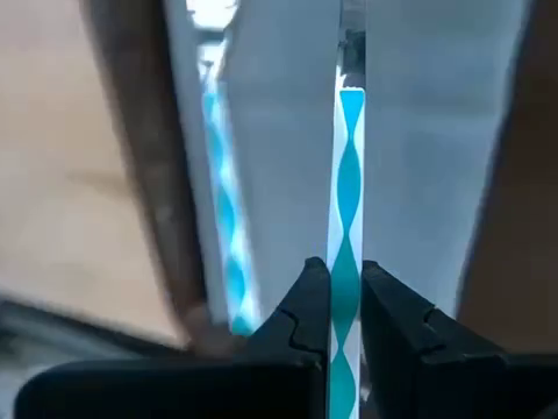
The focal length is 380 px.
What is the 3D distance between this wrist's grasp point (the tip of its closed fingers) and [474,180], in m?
0.066

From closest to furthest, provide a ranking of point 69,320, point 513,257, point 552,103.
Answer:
point 552,103
point 513,257
point 69,320

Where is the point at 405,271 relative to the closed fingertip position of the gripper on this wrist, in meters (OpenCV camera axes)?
(0.036, 0.009, 0.055)

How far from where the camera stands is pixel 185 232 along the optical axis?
0.659ft

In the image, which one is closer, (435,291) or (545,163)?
(545,163)

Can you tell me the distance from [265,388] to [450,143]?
0.400 feet

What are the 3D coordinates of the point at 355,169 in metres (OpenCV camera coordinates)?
(0.019, -0.010, 0.092)

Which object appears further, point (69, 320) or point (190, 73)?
point (69, 320)

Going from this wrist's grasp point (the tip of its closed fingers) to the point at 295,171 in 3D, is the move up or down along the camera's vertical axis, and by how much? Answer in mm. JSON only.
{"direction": "up", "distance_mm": 35}

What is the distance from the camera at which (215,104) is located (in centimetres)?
15.9

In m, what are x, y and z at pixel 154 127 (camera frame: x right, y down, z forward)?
(-0.055, -0.037, 0.174)

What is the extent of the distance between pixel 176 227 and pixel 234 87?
0.081 metres

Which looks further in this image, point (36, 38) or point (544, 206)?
point (36, 38)

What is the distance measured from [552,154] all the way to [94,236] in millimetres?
252

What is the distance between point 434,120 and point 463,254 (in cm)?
5.8

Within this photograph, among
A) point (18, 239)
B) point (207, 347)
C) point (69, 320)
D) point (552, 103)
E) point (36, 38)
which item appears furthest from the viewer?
point (69, 320)

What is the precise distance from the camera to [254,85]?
0.489 feet

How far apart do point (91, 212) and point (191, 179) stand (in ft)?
0.308

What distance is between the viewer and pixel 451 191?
13.9 centimetres

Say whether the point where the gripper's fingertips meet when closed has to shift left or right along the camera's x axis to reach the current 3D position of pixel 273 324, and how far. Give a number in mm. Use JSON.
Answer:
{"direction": "left", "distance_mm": 21}

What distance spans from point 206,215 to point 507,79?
14.0cm

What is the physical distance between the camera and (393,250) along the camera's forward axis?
160 millimetres

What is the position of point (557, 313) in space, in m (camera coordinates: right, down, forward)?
(0.122, 0.046, 0.153)

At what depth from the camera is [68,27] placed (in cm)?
18.3

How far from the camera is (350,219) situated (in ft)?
0.304

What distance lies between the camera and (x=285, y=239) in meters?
0.177

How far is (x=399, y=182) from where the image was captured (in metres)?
0.145
